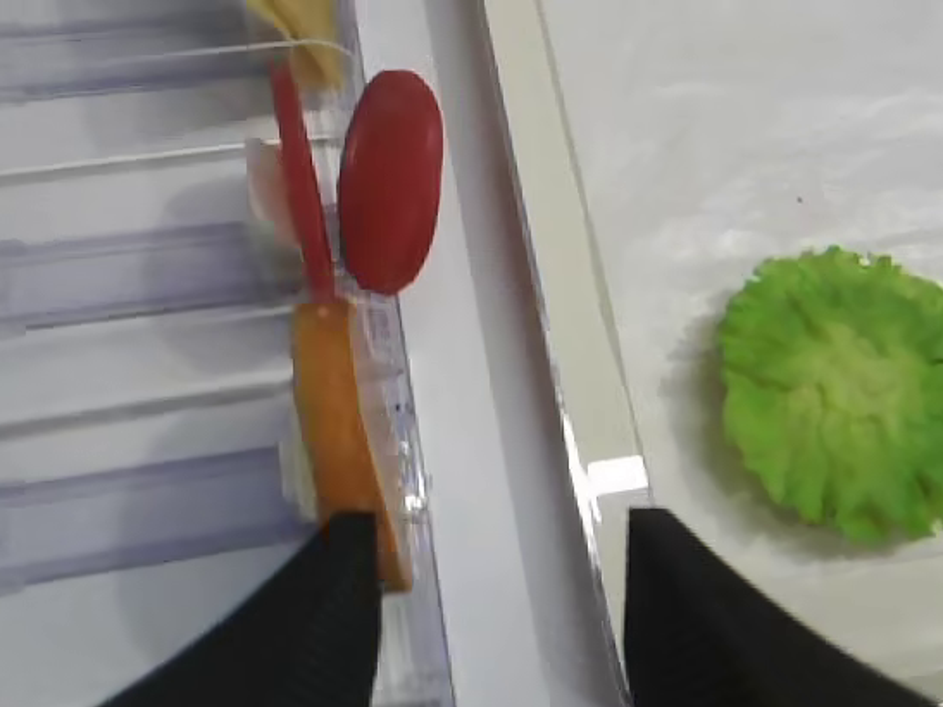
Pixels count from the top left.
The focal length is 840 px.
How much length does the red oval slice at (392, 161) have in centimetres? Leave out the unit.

7.9

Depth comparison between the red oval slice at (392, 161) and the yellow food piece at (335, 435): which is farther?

red oval slice

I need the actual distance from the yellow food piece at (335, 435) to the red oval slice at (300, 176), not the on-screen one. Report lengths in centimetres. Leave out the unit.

10.3

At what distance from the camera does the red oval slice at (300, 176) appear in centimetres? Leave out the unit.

28.8

